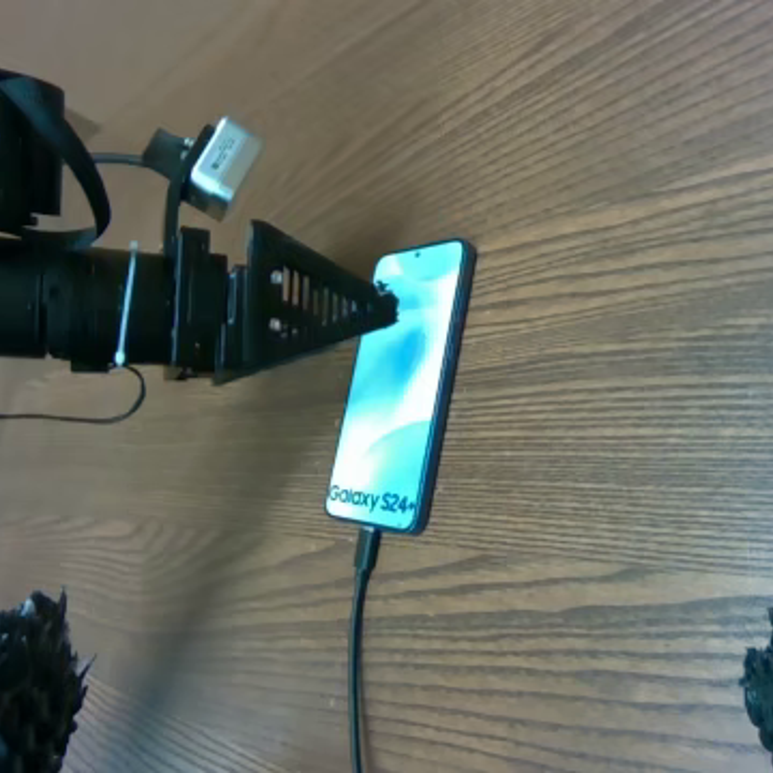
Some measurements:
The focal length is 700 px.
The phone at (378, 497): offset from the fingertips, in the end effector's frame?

1.1 inches to the left, then 5.3 inches down, then 9.3 inches forward.

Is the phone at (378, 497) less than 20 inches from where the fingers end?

Yes.

